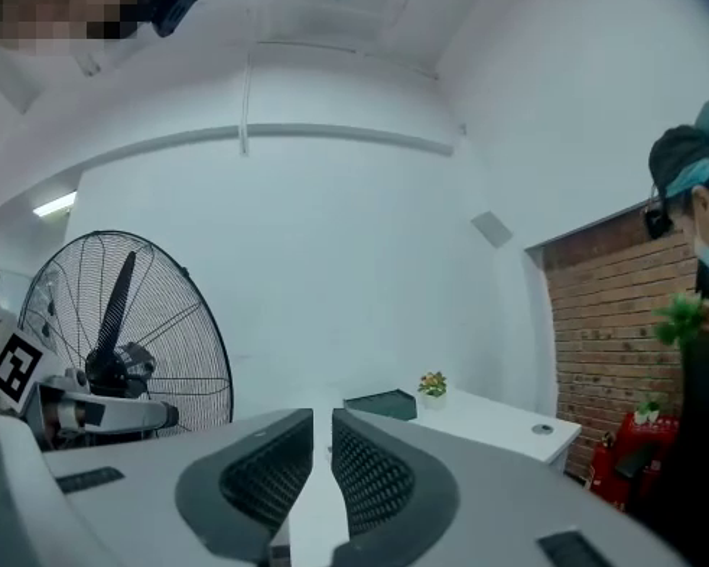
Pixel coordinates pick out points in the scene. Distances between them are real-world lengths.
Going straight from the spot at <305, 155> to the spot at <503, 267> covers 1.299 meters.
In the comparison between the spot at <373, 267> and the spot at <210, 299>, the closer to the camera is the spot at <210, 299>.
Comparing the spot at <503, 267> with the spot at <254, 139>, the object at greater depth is the spot at <503, 267>.
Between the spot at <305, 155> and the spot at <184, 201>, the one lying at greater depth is the spot at <305, 155>.
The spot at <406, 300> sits 1.025 meters from the camera.
